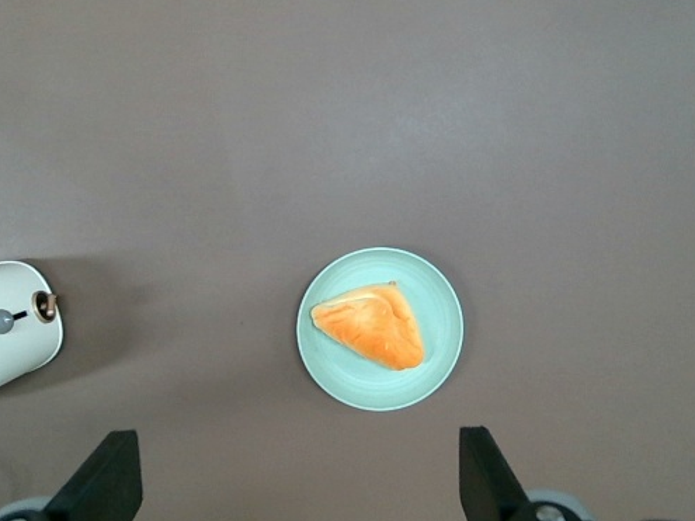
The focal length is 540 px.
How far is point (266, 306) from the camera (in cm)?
66.9
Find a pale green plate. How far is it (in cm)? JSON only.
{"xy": [431, 357], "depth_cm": 66.1}
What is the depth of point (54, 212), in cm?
66.1
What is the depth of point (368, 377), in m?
0.66
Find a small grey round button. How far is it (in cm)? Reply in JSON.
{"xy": [3, 318], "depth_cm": 52.9}
